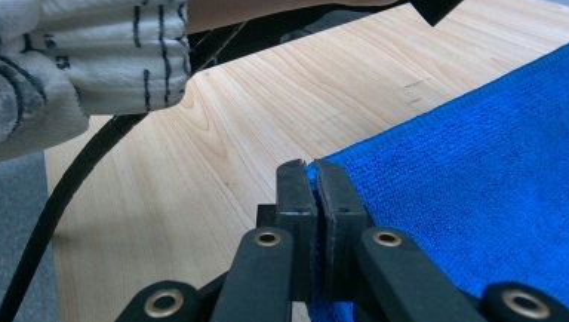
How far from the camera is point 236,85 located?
326 mm

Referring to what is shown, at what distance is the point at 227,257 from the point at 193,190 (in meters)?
0.06

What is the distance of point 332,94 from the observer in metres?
0.30

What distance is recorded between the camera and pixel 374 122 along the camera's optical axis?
0.27 m

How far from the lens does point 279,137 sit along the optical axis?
0.871 ft

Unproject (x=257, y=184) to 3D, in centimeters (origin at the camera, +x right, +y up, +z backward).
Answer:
(-2.0, -1.7, -23.0)

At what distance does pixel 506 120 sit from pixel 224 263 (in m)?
0.16

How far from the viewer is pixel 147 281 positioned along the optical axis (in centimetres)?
18.3

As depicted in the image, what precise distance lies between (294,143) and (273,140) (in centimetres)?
1.7

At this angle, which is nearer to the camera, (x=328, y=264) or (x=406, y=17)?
(x=328, y=264)

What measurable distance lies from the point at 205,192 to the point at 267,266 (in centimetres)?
17.5

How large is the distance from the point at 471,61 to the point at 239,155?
25.9 centimetres

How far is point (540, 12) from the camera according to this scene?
1.317 ft

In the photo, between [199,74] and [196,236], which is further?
[199,74]

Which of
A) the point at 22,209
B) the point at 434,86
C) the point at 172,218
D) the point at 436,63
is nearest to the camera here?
the point at 172,218

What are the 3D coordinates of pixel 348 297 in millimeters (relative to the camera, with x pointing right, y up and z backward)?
(16, -34, -79)

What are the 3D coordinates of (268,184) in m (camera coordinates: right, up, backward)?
(-0.011, -0.017, -0.230)

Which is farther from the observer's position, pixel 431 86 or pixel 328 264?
pixel 431 86

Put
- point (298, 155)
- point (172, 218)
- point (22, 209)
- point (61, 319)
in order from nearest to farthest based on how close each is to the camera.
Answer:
point (61, 319)
point (172, 218)
point (298, 155)
point (22, 209)

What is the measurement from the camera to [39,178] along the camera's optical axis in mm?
1133

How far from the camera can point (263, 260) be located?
63 mm

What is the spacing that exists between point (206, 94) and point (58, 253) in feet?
0.60

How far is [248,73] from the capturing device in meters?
0.34
